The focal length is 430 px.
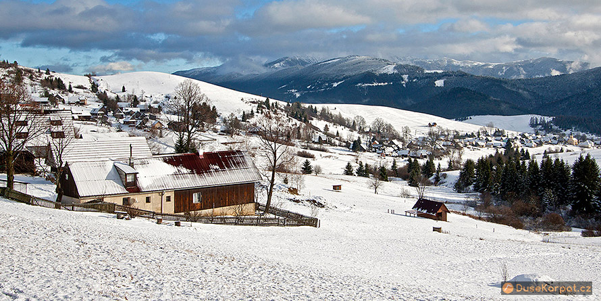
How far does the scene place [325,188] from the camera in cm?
6506

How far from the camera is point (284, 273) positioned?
17.7m

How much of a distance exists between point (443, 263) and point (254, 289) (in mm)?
14068

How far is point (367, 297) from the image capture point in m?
15.3

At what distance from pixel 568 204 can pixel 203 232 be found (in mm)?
62750

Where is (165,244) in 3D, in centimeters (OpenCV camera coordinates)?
(-643, 446, 2031)

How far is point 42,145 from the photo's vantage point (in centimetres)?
4959

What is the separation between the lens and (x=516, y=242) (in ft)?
118

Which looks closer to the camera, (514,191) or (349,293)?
(349,293)

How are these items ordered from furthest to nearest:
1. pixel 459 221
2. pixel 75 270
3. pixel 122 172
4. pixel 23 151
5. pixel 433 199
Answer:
1. pixel 433 199
2. pixel 459 221
3. pixel 23 151
4. pixel 122 172
5. pixel 75 270

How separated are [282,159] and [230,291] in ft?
182

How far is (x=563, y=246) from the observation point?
3619 centimetres

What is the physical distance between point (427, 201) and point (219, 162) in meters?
30.0

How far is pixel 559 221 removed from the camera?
5816cm

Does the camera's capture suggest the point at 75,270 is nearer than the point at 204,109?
Yes

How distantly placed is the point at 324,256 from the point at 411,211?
34108mm

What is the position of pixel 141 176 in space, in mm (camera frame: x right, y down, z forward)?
(-11881, 1967, 31953)

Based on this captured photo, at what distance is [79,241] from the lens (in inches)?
729

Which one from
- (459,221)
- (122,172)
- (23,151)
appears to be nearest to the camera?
(122,172)

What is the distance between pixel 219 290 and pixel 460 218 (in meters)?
49.2

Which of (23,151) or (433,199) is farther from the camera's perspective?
(433,199)

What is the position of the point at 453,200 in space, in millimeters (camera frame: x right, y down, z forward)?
(27893, 9113, 78000)

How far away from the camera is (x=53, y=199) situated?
106 ft
